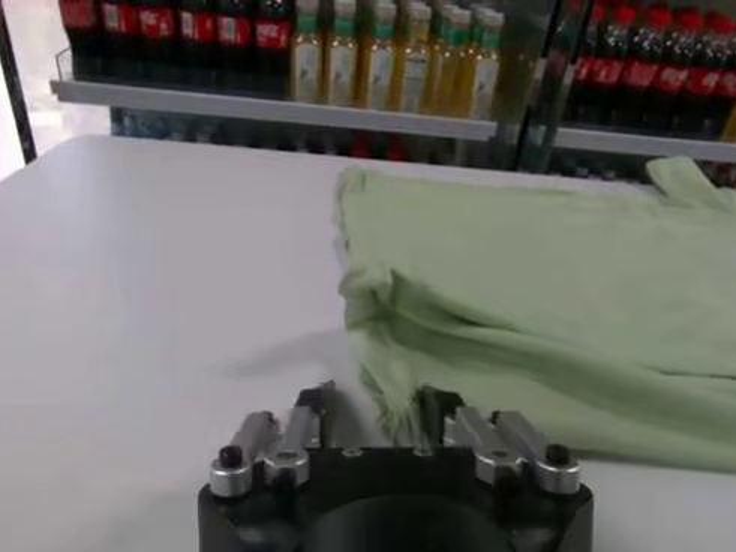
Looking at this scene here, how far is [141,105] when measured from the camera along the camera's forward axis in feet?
3.121

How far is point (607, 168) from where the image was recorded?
1.288 m

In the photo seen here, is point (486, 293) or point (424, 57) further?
point (424, 57)

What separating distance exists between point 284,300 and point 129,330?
86 mm

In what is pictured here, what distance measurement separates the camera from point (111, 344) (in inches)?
9.51

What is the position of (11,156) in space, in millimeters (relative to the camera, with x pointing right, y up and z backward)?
(-1157, 386, -1549)

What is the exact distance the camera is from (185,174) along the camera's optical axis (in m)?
0.433

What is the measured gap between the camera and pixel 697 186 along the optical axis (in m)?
0.530

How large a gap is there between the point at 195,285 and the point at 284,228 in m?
0.096

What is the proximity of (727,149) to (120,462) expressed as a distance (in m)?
1.316

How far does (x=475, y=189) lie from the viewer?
46.6 centimetres

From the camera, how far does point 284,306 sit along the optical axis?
0.288 metres

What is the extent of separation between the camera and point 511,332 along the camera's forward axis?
26.5 centimetres

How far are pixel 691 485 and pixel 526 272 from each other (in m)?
0.169

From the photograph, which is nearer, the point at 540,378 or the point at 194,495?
the point at 194,495

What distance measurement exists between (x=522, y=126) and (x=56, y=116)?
1294 mm

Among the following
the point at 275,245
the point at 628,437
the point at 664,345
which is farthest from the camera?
the point at 275,245

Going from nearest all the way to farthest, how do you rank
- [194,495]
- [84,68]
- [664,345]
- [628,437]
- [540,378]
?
[194,495] → [628,437] → [540,378] → [664,345] → [84,68]

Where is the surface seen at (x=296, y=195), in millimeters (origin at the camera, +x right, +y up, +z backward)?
(-62, 69, -423)

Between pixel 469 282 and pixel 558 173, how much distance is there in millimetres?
1074

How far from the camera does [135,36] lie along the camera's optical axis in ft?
2.959

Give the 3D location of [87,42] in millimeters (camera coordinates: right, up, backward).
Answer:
(-524, 435, -903)

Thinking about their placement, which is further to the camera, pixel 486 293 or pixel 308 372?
pixel 486 293
